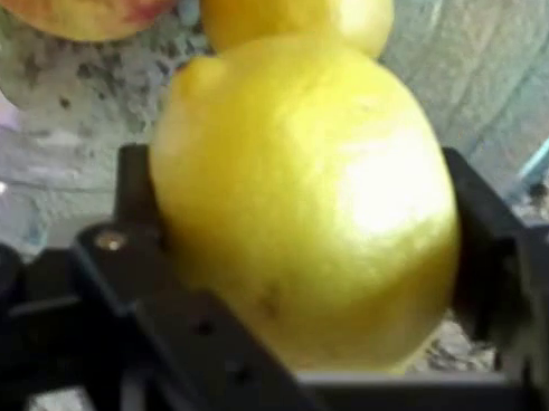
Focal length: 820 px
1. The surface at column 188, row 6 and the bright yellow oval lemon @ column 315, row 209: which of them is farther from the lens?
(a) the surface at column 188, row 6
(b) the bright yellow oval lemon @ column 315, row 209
(a)
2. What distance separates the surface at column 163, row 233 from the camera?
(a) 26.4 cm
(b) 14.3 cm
(b)
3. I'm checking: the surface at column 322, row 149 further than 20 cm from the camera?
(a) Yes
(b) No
(b)
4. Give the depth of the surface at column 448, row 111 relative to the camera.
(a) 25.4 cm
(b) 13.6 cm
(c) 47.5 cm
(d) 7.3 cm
(a)
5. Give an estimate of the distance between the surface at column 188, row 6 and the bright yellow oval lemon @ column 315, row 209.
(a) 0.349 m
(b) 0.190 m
(b)
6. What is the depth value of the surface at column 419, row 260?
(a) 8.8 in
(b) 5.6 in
(b)
